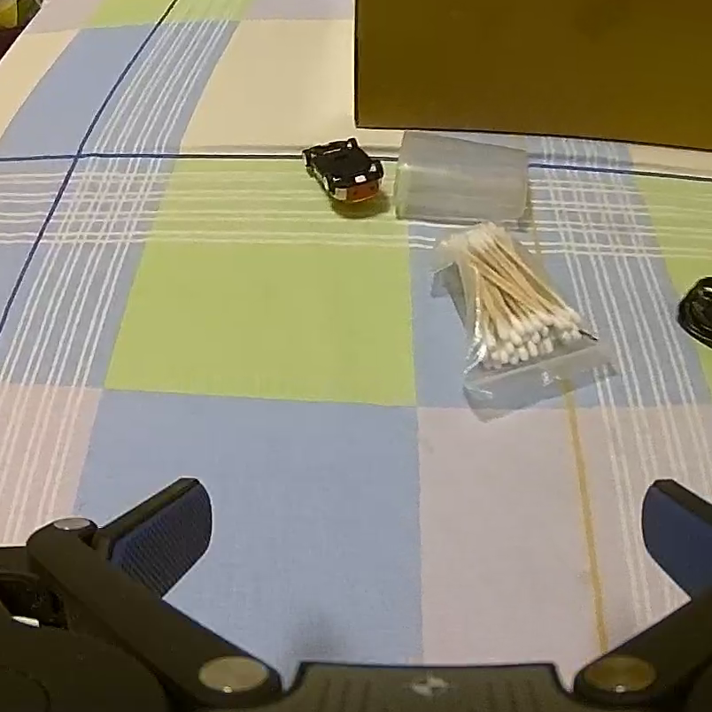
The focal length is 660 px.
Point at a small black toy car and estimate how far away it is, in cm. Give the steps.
Position in the image: (340, 165)
Opposite edges: (316, 179), (380, 163)
Size in the image = √((380 - 316)² + (179 - 163)²) = 66 px
True size ≈ 3.6 cm
Depth = focal length · true size / size in the image = 660 · 3.6 / 66 = 36.0 cm
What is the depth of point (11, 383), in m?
0.278
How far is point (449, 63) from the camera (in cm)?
36.9
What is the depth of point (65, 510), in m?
0.244
